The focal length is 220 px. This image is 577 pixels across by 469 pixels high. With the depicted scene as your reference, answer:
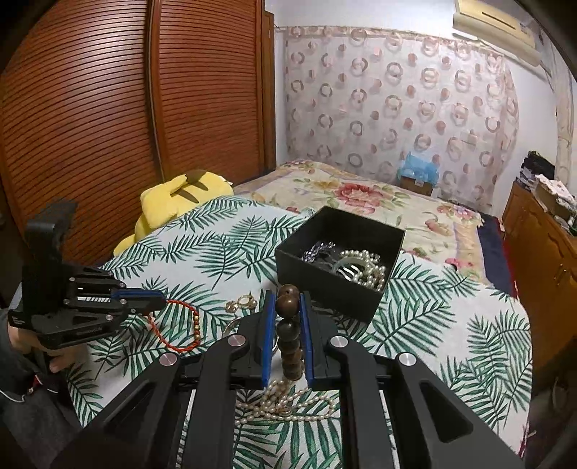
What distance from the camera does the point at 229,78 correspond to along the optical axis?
90.8cm

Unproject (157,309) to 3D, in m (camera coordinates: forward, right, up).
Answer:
(0.198, -0.136, -0.069)

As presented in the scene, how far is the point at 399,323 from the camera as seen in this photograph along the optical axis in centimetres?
22.3

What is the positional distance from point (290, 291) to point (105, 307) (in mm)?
169

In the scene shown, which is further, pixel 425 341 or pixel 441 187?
pixel 441 187

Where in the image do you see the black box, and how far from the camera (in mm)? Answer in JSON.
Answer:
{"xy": [335, 284], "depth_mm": 221}

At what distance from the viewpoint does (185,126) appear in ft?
2.71

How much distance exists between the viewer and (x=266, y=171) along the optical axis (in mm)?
1433

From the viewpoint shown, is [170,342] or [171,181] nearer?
[170,342]

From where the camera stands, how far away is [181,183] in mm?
690

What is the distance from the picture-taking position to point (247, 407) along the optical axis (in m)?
0.16

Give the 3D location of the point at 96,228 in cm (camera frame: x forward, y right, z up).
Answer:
(64.0, -76.2, 5.8)

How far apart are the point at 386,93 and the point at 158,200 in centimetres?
194.4

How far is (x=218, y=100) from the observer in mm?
920

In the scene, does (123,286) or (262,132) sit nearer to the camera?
(123,286)

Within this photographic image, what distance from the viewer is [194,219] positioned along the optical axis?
1.396ft

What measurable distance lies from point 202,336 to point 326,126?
218.2cm

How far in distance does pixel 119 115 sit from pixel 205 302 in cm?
84.8
